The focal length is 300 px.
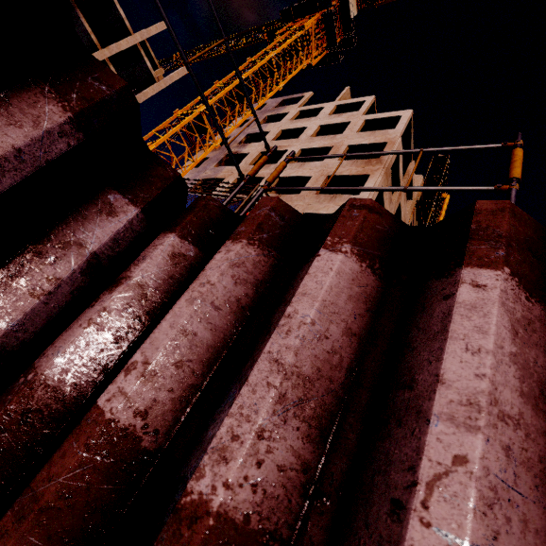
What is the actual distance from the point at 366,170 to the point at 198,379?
800 inches

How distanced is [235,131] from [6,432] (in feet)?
116

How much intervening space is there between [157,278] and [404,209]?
27.0m

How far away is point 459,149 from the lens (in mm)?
2180

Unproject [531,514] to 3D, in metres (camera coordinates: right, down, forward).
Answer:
(0.54, 0.50, 0.61)

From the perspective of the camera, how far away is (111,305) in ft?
4.78

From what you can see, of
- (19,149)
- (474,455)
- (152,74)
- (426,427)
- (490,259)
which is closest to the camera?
(474,455)

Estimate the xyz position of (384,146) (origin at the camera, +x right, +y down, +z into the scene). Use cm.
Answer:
(805, -902, 2168)

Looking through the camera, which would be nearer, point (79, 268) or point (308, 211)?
point (79, 268)

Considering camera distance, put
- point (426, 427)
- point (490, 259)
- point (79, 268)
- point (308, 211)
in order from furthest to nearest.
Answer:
point (308, 211), point (79, 268), point (490, 259), point (426, 427)

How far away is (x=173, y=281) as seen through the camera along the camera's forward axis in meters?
1.60

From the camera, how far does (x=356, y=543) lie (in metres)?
0.65

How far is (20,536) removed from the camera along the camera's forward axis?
2.72 ft

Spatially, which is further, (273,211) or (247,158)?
(247,158)

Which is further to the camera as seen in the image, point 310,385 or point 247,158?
point 247,158

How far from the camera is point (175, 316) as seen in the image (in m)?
1.23

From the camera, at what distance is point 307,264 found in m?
1.25

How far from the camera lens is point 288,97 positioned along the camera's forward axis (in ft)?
114

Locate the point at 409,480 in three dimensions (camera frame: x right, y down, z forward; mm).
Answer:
(299, 453, 644)

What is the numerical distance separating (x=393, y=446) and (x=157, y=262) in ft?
4.45

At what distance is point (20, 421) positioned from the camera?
1.18 meters

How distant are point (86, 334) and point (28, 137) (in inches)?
33.5

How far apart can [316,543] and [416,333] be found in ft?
2.03
